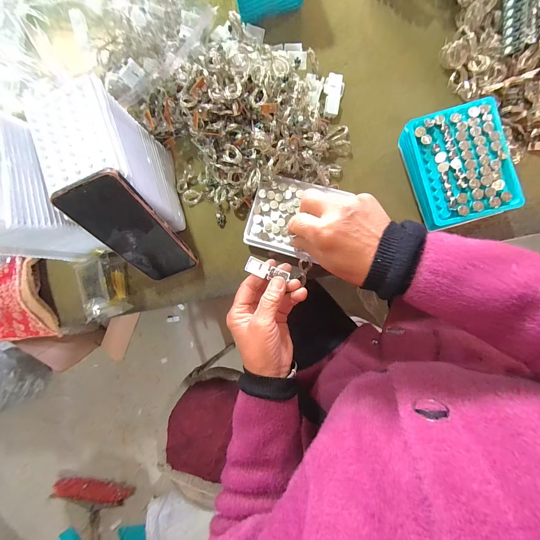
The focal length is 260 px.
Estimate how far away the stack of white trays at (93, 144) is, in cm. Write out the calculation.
Edge pixels: (26, 101), (185, 228)
True span ≈ 26.7 cm
Span in pixels = √((185 − 26)² + (228 − 101)²) = 203 px
Depth = focal length × true span ÷ span in pixels = 260 × 26.7 ÷ 203 = 34.2 cm
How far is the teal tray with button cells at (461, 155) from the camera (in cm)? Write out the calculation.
Edge pixels: (443, 109), (476, 220)
True span ≈ 14.4 cm
Span in pixels = √((476 − 443)² + (220 − 109)²) = 116 px
Depth = focal length × true span ÷ span in pixels = 260 × 14.4 ÷ 116 = 32.3 cm
